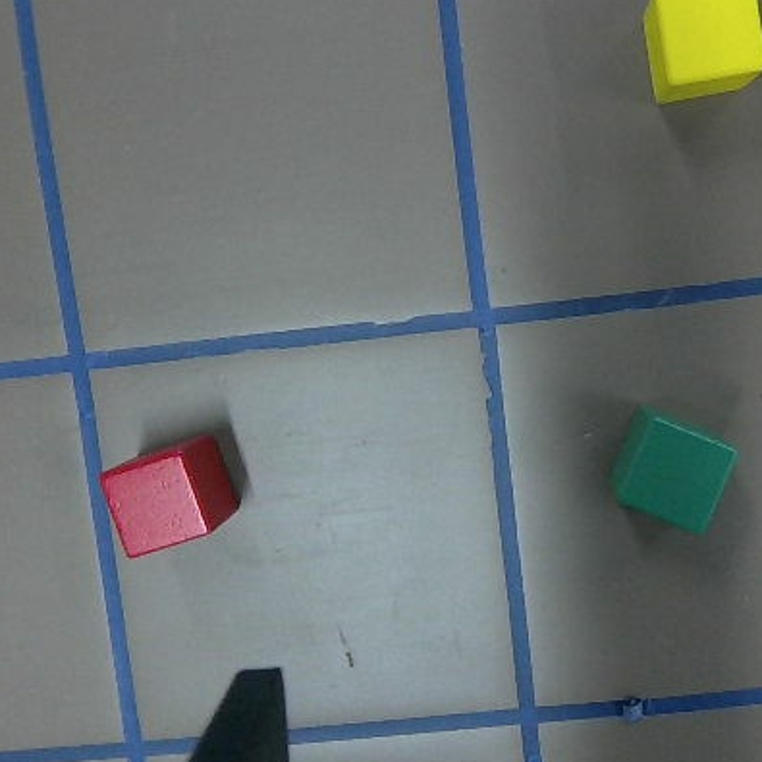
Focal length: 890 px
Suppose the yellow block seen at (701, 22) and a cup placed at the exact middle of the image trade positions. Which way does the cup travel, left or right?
right
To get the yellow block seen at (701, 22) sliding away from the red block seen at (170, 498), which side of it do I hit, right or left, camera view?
left
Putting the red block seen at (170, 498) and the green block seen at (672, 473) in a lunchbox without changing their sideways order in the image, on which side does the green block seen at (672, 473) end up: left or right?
right
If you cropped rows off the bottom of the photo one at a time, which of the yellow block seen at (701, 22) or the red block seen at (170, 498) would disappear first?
the red block
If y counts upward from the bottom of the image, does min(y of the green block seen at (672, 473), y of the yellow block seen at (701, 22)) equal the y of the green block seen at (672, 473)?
yes
